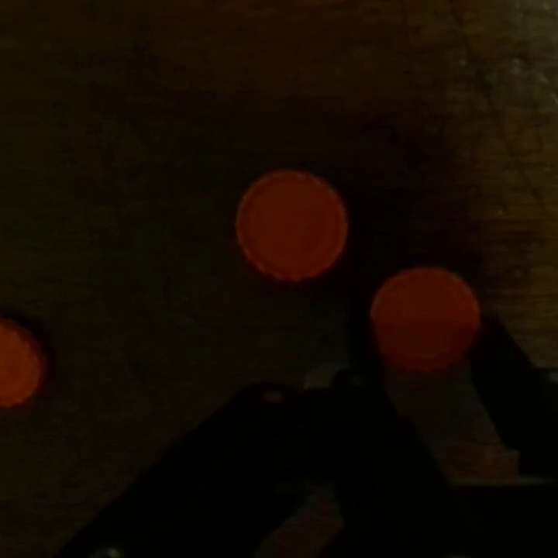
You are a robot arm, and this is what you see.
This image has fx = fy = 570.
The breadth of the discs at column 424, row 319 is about 2.9 cm.
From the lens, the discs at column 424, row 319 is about 15.1 cm away.
